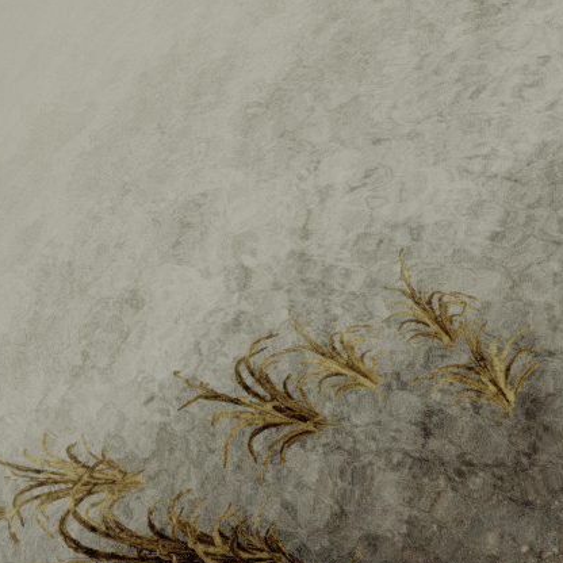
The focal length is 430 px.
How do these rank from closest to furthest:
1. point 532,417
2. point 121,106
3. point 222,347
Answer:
point 532,417, point 222,347, point 121,106

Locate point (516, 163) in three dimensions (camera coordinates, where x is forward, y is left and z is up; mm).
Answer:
(4105, -2275, 1154)

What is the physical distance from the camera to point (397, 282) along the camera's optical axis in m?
4.28

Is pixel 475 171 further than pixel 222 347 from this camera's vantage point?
No

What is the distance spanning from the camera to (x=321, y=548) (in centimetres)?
364

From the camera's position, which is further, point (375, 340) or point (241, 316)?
point (241, 316)

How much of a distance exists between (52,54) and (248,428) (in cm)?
1831

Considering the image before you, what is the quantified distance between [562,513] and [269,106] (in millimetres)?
6156

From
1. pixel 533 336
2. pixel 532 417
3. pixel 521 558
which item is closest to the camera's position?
pixel 521 558

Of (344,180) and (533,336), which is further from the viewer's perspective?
(344,180)

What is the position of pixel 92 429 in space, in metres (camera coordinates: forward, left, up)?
(5.84, 2.47, -1.93)

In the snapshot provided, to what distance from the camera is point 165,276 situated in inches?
252

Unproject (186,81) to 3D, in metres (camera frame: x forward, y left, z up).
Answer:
(8.85, 1.99, 4.20)

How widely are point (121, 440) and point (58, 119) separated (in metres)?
10.5

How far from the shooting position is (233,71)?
793 cm

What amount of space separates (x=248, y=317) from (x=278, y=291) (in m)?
0.48

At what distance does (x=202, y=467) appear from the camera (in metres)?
4.64

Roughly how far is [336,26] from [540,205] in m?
4.71

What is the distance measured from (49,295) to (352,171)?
6115 millimetres

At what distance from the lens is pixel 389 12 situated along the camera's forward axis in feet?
20.1

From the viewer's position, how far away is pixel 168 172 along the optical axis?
7.64 meters

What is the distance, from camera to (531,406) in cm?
323

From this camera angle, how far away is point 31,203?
10.5 m
